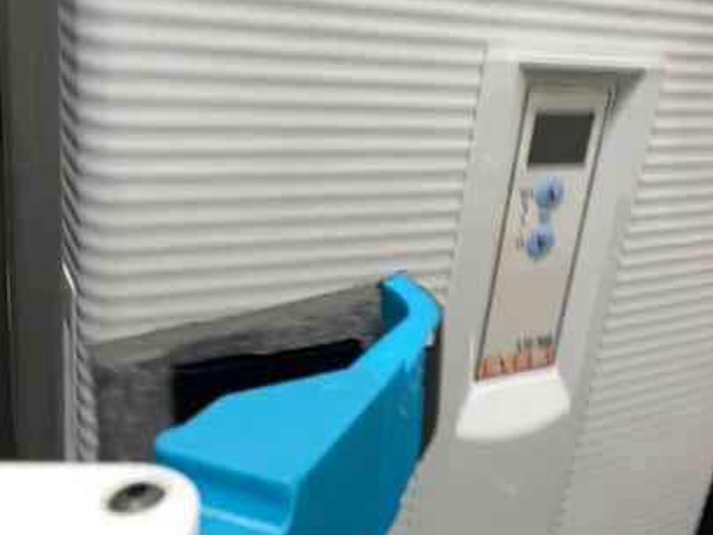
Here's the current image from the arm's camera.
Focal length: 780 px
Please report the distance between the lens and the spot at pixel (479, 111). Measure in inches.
Depth: 9.7 in.

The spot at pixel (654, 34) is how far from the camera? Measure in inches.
It's about 10.6 in away.

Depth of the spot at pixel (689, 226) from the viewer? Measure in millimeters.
Maybe 319 mm.

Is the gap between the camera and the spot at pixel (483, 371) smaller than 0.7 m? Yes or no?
Yes

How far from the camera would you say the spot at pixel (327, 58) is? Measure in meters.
0.219 m or so.

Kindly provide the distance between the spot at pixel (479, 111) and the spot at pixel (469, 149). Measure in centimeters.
approx 1.3 cm

